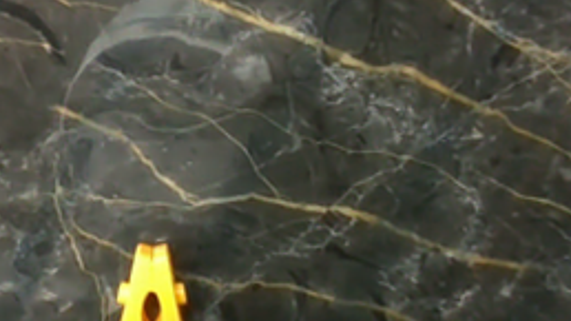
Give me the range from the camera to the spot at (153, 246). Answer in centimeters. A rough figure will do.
about 25 cm
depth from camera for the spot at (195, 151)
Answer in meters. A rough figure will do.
about 0.25 m
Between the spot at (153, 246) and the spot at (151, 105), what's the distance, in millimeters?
about 36 mm
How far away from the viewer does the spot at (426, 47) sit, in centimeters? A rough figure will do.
about 25 cm
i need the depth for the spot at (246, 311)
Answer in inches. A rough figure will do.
about 10 in
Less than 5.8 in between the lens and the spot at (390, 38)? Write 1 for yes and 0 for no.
0
